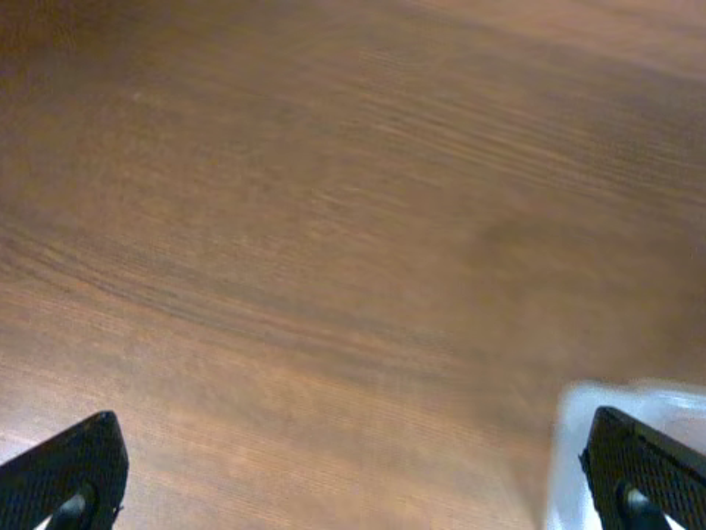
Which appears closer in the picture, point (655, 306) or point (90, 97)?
point (655, 306)

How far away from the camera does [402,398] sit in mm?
319

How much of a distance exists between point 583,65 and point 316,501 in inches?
14.11

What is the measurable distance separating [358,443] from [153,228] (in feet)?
0.667

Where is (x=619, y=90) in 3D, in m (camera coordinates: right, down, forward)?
(0.194, -0.127, 0.342)

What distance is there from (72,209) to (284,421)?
20.9cm

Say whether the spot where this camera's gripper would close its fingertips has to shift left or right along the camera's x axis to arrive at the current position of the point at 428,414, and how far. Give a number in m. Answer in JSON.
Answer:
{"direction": "right", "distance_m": 0.050}

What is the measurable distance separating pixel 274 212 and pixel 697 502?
0.298m

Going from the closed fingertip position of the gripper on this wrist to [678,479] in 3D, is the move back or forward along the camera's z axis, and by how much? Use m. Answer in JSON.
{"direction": "back", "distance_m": 0.027}

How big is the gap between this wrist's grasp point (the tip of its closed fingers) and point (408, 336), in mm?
232

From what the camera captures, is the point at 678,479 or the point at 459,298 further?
the point at 459,298

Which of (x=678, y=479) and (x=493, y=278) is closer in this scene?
(x=678, y=479)

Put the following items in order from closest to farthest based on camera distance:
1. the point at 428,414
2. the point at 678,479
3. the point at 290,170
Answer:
1. the point at 678,479
2. the point at 428,414
3. the point at 290,170

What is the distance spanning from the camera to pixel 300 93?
345 mm

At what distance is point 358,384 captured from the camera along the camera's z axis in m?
0.321

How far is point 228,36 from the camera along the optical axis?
1.151 ft

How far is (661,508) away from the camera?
73mm

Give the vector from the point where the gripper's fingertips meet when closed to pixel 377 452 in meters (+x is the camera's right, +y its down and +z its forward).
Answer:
(0.015, 0.090, 0.220)

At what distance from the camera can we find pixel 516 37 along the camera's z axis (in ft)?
1.141

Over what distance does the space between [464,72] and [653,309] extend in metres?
0.214

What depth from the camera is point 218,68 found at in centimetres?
34.8

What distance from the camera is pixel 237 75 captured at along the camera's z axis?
34.7cm

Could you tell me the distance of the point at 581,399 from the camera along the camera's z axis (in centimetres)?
31.7

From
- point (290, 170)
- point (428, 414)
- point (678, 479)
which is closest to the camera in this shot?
point (678, 479)

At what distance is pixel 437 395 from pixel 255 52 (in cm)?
27.6

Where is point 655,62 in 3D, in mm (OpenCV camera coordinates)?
(222, -148, 344)

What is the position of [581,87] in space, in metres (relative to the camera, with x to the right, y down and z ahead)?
(0.166, -0.129, 0.343)
